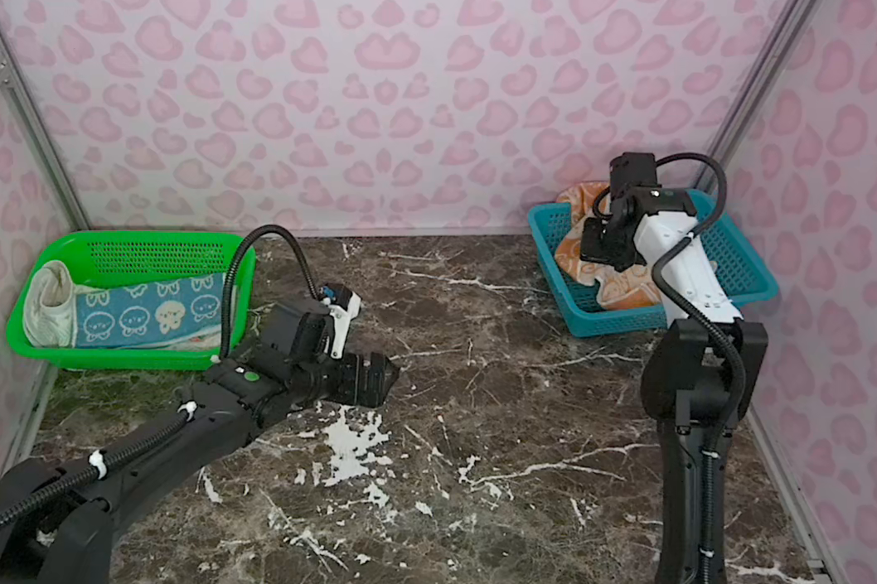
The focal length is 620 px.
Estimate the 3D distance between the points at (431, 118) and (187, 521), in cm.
75.4
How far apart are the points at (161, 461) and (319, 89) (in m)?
0.714
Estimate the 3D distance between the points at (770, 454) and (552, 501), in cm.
38.3
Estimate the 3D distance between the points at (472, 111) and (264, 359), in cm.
62.2
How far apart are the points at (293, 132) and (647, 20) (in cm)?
59.0
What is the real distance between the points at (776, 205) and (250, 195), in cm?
90.6
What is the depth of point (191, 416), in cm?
55.7
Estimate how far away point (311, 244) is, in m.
1.216
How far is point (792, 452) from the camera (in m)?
0.972
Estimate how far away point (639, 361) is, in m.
1.038
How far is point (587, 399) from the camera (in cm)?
99.6
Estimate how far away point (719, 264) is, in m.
1.102
